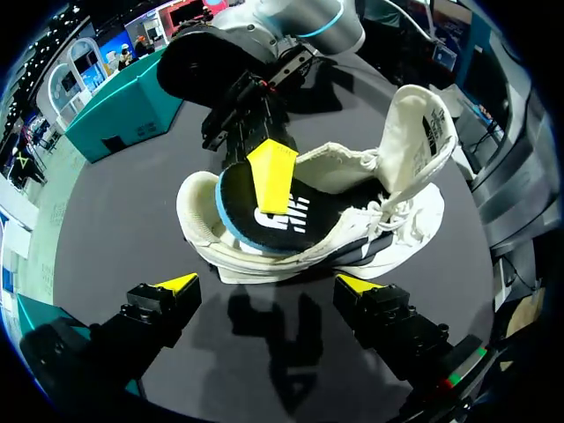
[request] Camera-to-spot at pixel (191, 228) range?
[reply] The depth is 10.9 cm.
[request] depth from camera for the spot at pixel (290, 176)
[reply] Its depth is about 10.6 cm.
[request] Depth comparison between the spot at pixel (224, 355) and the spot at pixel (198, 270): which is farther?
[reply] It would be the spot at pixel (198, 270).
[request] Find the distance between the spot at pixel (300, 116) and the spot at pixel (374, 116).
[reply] Close to 15.6 cm.
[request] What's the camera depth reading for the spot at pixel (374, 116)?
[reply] The camera is 30.6 cm from the spot at pixel (374, 116).
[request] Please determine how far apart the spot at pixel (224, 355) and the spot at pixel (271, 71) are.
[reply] approx 27.3 cm
